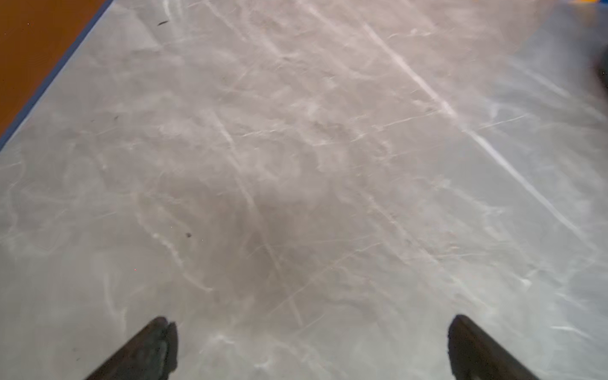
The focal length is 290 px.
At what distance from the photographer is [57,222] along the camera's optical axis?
225mm

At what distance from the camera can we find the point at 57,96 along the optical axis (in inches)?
10.70

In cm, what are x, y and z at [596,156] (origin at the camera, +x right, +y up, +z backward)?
(27.2, 2.9, -25.8)

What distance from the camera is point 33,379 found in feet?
0.612

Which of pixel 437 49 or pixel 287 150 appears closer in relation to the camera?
pixel 287 150

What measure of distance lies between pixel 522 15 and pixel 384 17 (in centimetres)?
18.0

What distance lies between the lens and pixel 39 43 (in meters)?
0.278

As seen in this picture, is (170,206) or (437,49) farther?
(437,49)

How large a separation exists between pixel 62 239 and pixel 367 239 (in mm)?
228

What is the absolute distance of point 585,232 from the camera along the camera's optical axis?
0.230m

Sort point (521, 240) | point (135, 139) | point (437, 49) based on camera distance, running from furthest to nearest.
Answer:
point (437, 49), point (135, 139), point (521, 240)

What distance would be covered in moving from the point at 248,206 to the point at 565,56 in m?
0.387

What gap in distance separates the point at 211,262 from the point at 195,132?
11.2 cm

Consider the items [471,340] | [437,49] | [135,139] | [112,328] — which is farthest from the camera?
[437,49]

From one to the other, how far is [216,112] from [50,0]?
0.204 meters

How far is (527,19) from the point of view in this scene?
338 mm

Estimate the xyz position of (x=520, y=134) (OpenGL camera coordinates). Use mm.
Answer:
(208, 50, -267)

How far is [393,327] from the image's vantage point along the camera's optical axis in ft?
0.660

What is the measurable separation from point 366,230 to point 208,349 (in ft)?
0.435

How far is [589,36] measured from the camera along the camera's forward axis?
1.075 ft

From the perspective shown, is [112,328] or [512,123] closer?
[112,328]

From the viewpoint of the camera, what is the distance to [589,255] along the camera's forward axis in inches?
8.80

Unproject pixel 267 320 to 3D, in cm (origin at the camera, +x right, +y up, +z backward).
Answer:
(-2.5, -8.1, -20.1)
